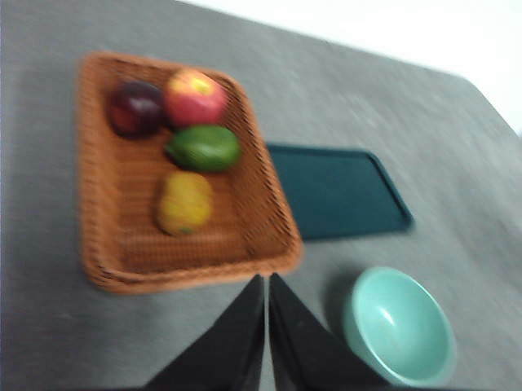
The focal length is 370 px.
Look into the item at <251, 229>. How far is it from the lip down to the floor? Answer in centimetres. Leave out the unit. 5.3
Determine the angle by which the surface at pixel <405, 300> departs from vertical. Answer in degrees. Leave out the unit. 19
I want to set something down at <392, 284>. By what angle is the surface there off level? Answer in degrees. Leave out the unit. 72
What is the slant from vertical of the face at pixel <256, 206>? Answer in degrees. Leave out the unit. 24
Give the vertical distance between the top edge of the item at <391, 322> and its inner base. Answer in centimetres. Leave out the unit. 5.4
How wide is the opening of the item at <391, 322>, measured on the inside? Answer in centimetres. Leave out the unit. 10.9
